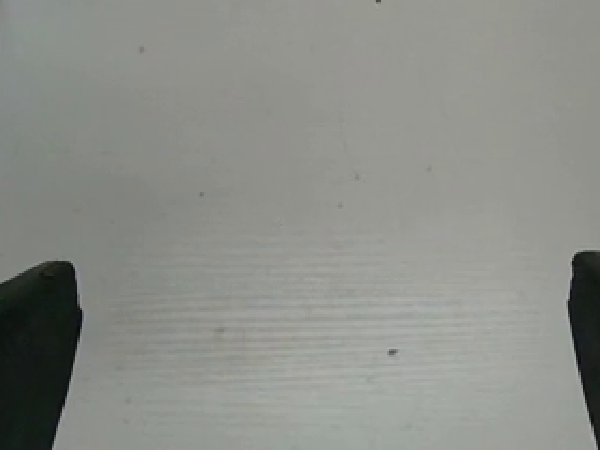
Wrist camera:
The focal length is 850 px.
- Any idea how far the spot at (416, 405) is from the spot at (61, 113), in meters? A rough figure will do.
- ~0.21 m
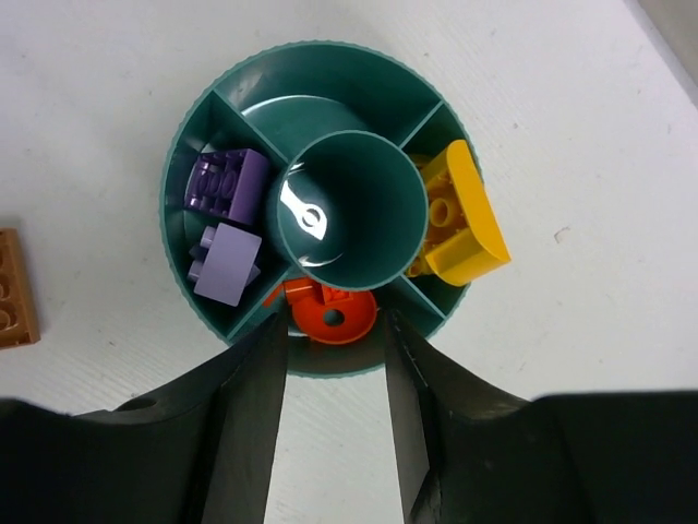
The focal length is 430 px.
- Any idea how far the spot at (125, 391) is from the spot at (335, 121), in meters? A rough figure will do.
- ~0.21 m
